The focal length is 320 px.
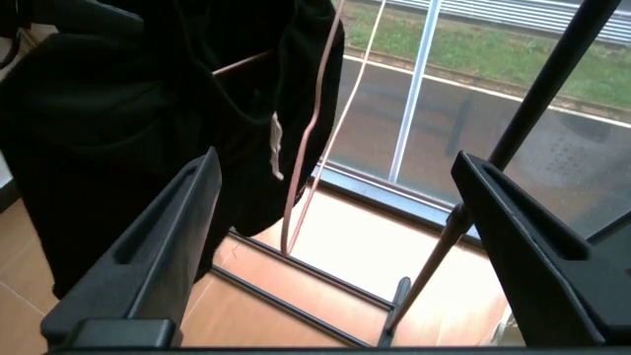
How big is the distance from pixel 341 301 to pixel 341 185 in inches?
19.63

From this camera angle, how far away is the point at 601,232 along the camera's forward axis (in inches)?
39.43

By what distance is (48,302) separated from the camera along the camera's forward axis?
1292 millimetres

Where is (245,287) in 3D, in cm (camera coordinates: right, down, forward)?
(-26.1, 42.4, 122.9)

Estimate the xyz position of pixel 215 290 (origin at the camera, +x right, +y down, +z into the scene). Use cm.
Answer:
(-37.9, 43.5, 122.7)

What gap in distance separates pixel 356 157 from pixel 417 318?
2.192ft

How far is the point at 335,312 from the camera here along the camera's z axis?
1.162 m

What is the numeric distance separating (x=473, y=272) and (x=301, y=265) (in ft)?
2.205

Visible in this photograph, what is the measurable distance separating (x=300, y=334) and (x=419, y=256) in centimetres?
54.9

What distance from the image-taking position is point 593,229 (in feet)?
3.390

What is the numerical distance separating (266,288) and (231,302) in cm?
14.0

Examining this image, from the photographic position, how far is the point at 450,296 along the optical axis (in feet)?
3.874

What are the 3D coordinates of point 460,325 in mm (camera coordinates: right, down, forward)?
(520, 524, 1117)

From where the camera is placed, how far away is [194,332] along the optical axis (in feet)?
3.750

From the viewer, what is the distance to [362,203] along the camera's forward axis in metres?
1.443

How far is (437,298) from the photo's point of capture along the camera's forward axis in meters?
1.178

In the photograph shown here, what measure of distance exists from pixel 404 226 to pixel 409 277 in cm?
22.8

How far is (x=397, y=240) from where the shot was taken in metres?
1.323
